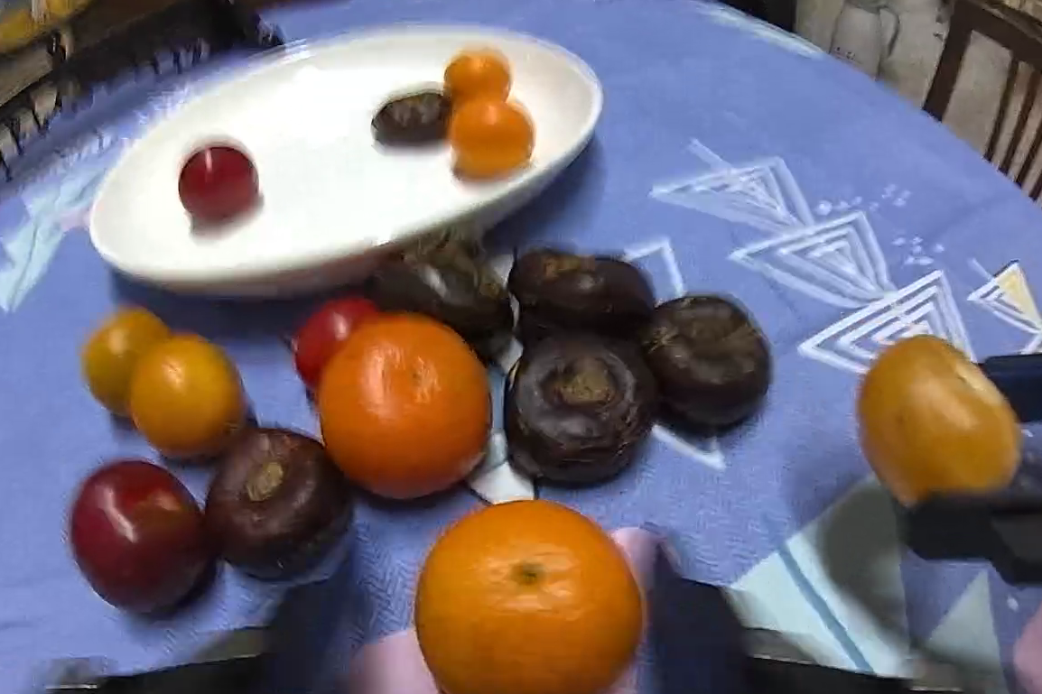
Input: Suppose a leash fixed at the camera lets a toy go as far as the small orange located at column 525, row 611 at most. Could the toy get to the white jug?
Output: No
Input: The white jug would fall on which page of a book spread, left or right, if the image is printed mirrored?
Output: Left
Input: Suppose a bug flipped the camera feed horizontally. Would the dark chestnut-like fruit located at column 581, row 395 then show up to the left or right of the white jug?
Output: Right
Input: For an observer way out past the small orange located at column 525, row 611 and the white jug, facing the camera, which would be the foreground object, the small orange located at column 525, row 611 or the white jug?
Output: The white jug
Input: Discarding the one that sits higher in the picture, which of the small orange located at column 525, row 611 or the dark chestnut-like fruit located at column 581, row 395 is kept?
Output: The small orange
